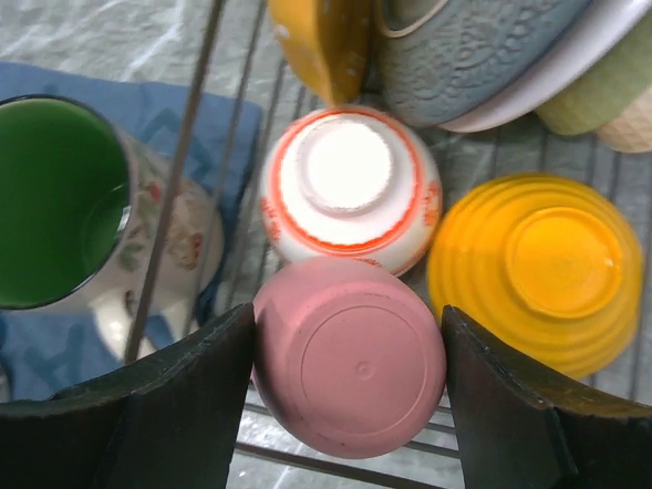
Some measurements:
Side of the yellow bowl at [537, 257] with respect to the end effector: left or right?
I'm going with right.

How far should the end effector advance along its axis to be level with the yellow bowl at [537, 257], in inches? A rough figure will do.
Something like 2 inches.

Figure out the distance from the fingertips to the pink cup at [350, 371]. [inches] A rough figure will do.
approx 1 inch

